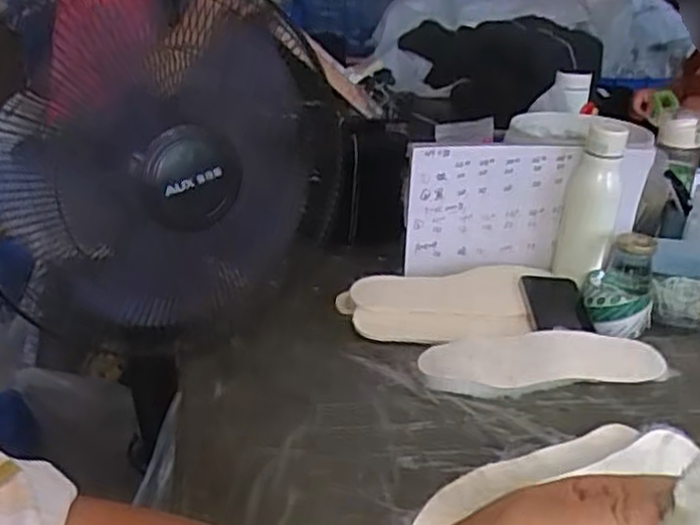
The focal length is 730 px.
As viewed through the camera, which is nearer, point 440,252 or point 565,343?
point 565,343

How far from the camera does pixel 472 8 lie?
2.034 m

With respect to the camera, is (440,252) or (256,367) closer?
(256,367)

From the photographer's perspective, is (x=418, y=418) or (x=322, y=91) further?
(x=322, y=91)

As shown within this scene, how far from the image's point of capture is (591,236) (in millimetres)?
946

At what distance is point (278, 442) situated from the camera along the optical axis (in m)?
0.674

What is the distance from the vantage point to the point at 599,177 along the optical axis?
0.927 m

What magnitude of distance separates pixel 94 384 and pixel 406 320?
0.520m

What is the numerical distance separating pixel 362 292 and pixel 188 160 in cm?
29.5

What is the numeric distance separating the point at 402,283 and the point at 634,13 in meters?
1.956

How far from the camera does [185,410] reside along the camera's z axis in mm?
728

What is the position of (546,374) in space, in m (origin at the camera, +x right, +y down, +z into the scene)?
(0.215, 0.122, 0.802)

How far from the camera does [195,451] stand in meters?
0.683

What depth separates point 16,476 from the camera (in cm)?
32.1

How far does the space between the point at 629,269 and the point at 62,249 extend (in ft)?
2.981

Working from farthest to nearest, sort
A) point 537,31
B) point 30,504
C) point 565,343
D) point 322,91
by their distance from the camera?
point 537,31 > point 322,91 > point 565,343 > point 30,504

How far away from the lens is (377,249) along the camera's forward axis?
3.629ft

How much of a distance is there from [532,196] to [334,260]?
296mm

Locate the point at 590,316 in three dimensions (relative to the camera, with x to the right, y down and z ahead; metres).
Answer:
(0.303, 0.068, 0.923)

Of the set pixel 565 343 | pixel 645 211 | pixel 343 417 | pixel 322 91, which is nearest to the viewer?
pixel 343 417

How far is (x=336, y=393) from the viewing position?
0.777m

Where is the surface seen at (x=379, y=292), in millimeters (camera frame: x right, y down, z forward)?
(38, 38, 937)

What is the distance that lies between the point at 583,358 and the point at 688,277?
21.9 cm
